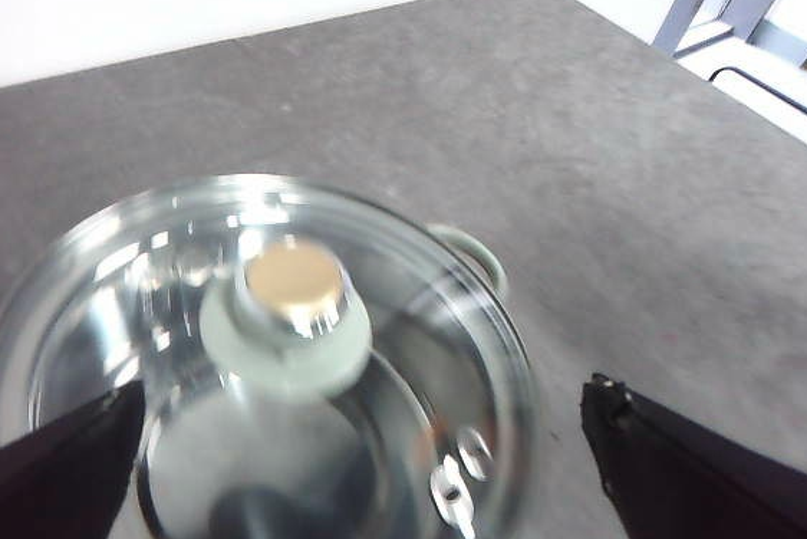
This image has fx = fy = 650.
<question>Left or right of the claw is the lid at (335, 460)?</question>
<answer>left</answer>
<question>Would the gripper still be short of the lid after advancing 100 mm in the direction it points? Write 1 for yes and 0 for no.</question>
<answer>1</answer>
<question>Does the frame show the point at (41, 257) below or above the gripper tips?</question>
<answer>above</answer>
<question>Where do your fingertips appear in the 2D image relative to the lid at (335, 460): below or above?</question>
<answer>above</answer>
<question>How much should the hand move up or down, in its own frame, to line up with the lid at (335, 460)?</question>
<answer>186 mm down</answer>
